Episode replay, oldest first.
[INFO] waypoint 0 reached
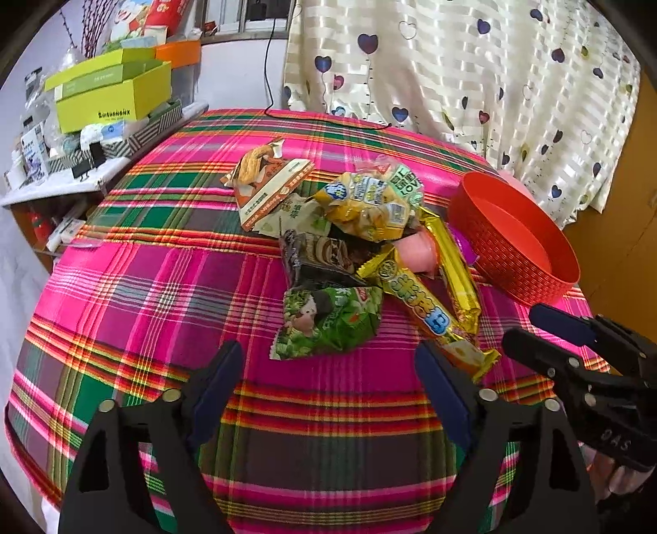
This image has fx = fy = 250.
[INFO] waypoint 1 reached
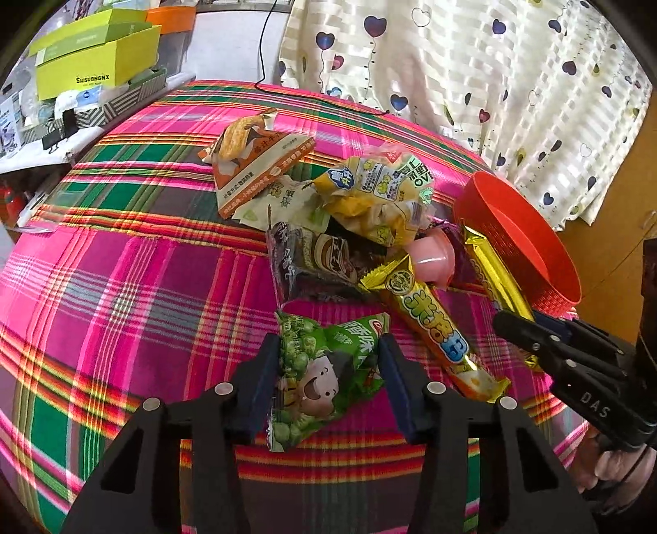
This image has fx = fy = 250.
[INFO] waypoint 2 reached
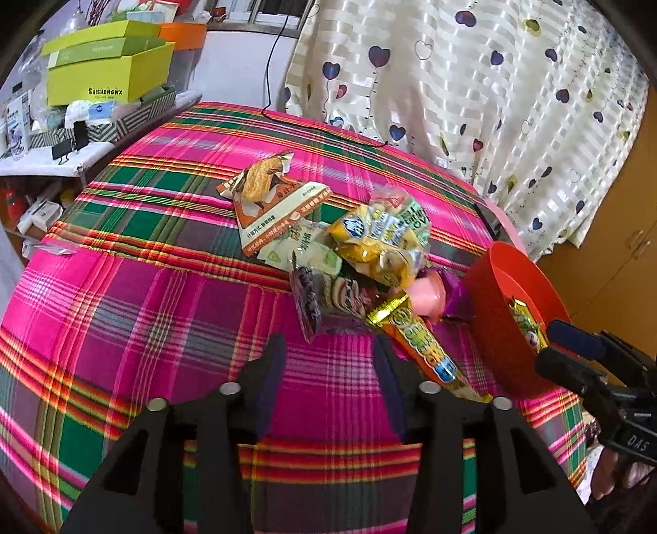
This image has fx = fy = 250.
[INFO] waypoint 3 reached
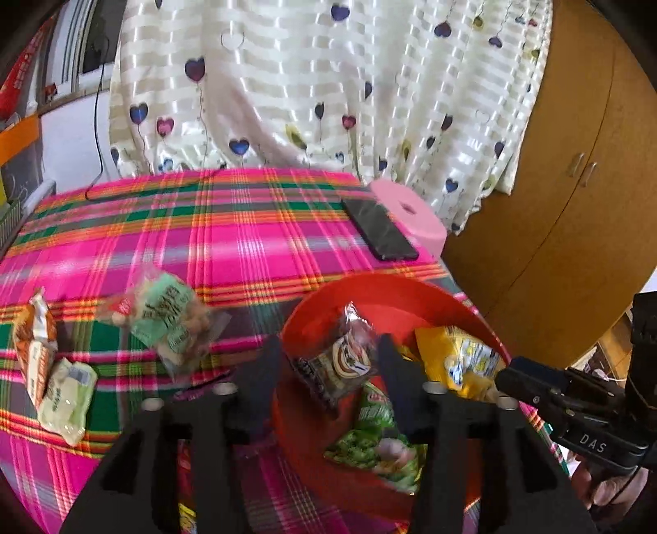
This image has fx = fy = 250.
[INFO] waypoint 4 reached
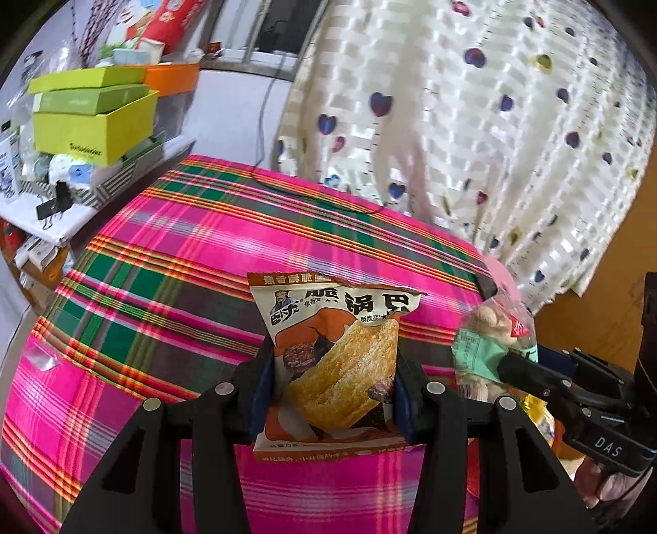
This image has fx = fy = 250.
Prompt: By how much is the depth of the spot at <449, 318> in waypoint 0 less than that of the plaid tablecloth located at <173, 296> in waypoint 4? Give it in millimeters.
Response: 62 millimeters

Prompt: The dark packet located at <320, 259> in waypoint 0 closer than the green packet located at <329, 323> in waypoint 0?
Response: no

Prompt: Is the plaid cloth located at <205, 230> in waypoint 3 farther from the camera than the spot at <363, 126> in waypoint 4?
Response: no

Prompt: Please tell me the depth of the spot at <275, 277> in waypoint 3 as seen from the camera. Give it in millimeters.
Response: 277 millimeters

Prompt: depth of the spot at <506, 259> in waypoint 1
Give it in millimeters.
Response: 189 millimeters

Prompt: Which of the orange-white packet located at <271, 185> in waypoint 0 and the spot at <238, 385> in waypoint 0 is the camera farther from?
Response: the orange-white packet located at <271, 185> in waypoint 0

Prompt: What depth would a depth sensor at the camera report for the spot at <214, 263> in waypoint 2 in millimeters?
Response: 189 millimeters

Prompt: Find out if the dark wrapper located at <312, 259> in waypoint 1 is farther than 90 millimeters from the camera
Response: yes

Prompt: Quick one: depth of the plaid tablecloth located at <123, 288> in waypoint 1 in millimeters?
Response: 123 millimeters

